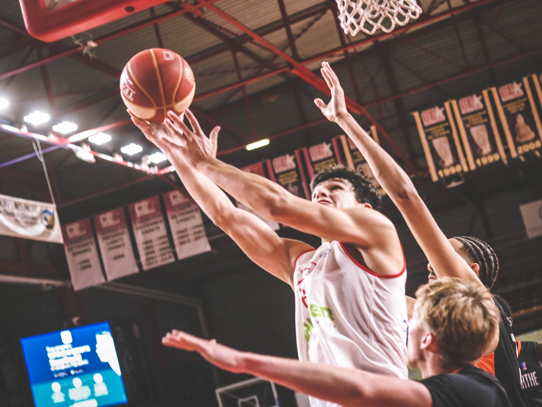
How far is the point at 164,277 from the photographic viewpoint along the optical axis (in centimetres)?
1741

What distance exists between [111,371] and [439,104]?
821 cm

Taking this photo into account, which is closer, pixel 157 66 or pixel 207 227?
pixel 157 66

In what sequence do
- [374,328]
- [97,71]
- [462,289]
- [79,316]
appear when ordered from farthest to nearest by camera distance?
[79,316]
[97,71]
[374,328]
[462,289]

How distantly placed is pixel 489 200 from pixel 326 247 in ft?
49.4

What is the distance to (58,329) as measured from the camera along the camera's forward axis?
11.7m

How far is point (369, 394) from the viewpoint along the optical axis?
5.09 feet

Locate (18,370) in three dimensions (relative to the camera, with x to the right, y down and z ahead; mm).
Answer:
(-5056, 3340, 11627)

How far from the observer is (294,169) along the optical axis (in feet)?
38.4

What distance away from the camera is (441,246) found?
2.45 m

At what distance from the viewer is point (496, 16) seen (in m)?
11.8

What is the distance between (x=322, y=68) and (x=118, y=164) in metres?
11.1

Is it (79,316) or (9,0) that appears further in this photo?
(79,316)

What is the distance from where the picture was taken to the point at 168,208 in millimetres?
12321

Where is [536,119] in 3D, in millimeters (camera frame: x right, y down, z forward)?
(4902, -1551, 10889)

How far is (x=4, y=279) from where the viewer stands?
11.9 m

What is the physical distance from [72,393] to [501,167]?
11506mm

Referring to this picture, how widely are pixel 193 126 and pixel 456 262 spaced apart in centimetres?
136

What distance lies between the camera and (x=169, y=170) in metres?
12.8

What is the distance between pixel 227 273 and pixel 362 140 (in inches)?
629

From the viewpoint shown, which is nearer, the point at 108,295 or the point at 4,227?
the point at 4,227

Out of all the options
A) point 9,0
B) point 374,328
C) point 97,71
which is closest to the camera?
point 374,328

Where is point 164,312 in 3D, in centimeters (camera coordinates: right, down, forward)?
(-314, 318, 1713)
